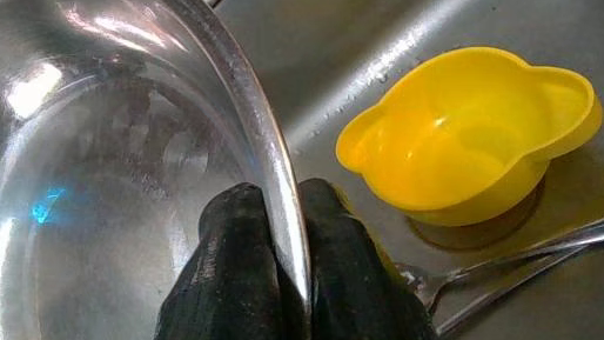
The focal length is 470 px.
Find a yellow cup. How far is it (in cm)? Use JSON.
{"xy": [463, 145], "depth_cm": 29.6}
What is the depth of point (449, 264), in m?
0.286
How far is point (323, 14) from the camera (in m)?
0.358
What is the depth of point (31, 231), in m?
0.182
